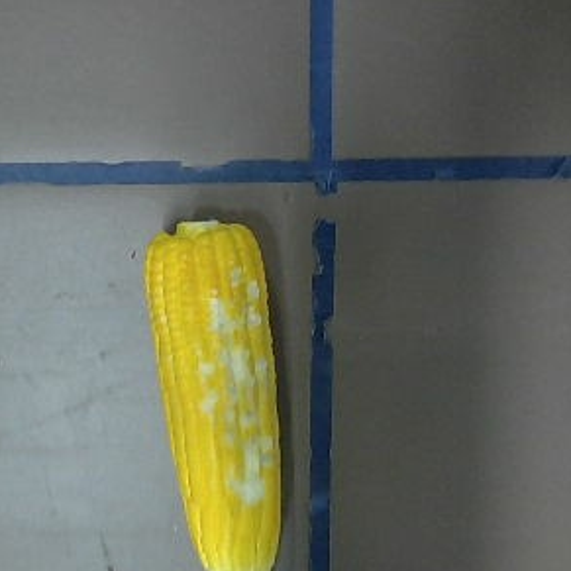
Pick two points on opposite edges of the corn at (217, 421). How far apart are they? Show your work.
Actual span ≈ 4.6 cm
Edge pixels: (169, 427), (275, 416)
Span in the image = √((275 − 169)² + (427 − 416)²) = 107 px
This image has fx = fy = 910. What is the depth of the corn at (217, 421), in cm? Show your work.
Depth = focal length × actual span / span in the image = 910 × 4.6 / 107 = 39.1 cm
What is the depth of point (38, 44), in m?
0.375
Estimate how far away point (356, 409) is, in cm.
41.5
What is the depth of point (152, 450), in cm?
42.3
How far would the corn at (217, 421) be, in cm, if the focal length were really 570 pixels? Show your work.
Depth = focal length × actual span / span in the image = 570 × 4.6 / 107 = 24.5 cm
